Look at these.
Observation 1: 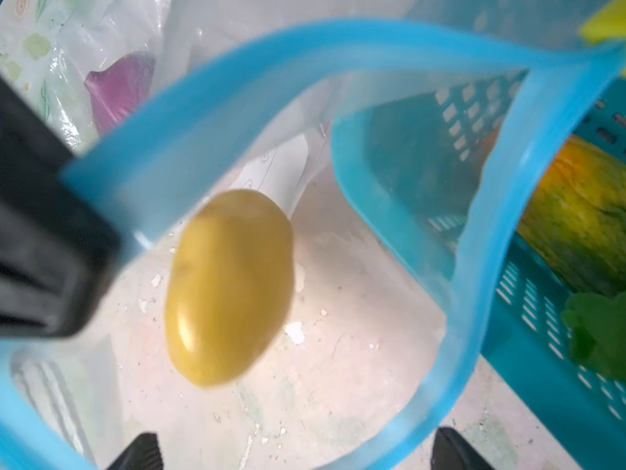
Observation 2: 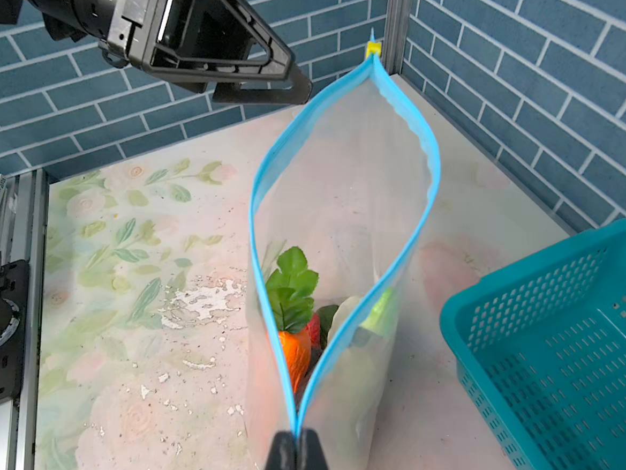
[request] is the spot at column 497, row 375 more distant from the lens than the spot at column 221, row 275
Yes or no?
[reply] No
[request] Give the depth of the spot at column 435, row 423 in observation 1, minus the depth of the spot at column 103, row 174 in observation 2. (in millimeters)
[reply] -474
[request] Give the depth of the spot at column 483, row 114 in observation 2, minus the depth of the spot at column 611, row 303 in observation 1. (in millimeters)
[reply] 496
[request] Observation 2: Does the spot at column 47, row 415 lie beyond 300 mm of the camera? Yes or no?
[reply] Yes
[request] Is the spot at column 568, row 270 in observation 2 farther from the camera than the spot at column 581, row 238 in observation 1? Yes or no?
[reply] Yes
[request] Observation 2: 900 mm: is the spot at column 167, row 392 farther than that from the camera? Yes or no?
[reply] No
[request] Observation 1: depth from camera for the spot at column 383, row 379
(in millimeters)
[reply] 226
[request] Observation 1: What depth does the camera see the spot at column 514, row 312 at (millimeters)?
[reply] 127
